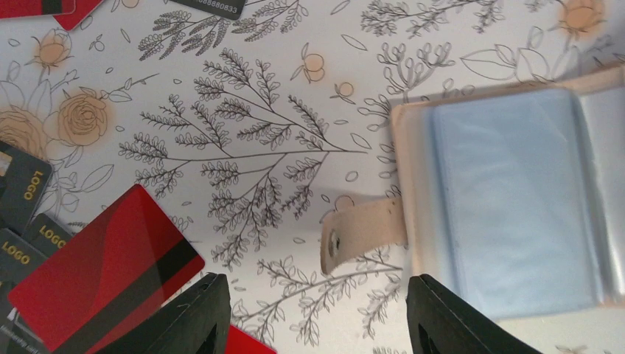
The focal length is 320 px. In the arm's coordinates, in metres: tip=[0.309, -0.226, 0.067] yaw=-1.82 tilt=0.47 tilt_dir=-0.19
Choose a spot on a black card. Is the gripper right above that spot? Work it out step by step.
Black card: at (24, 171)
Spot straight below the gripper: (323, 252)
Error right in the image ≈ -0.152 m
Error up in the image ≈ 0.042 m
Image right, in the arm's axes = (cos(yaw), sin(yaw)) = (cos(-1.82), sin(-1.82)) = (-0.247, -0.969)
Image up, in the arm's axes = (-sin(yaw), cos(yaw)) = (0.969, -0.247)
Move = error right × image right + error up × image up = -0.152 × (-0.247, -0.969) + 0.042 × (0.969, -0.247) = (0.078, 0.137) m
Goal = tip + move = (0.309, -0.226) + (0.078, 0.137) = (0.387, -0.089) m
Length of the move = √(0.078² + 0.137²) = 0.158 m
Lined up (within 0.02 m)? 0.158 ≥ 0.02, so no
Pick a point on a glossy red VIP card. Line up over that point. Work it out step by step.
Glossy red VIP card: at (102, 284)
Spot straight below the gripper: (323, 252)
Error right in the image ≈ -0.110 m
Error up in the image ≈ -0.015 m
Image right, in the arm's axes = (cos(yaw), sin(yaw)) = (cos(-1.82), sin(-1.82)) = (-0.247, -0.969)
Image up, in the arm's axes = (-sin(yaw), cos(yaw)) = (0.969, -0.247)
Move = error right × image right + error up × image up = -0.110 × (-0.247, -0.969) + (-0.015) × (0.969, -0.247) = (0.013, 0.110) m
Goal = tip + move = (0.309, -0.226) + (0.013, 0.110) = (0.322, -0.116) m
Length of the move = √(0.013² + 0.110²) = 0.111 m
Lined up to begin with (within 0.02 m)? 0.111 ≥ 0.02, so no
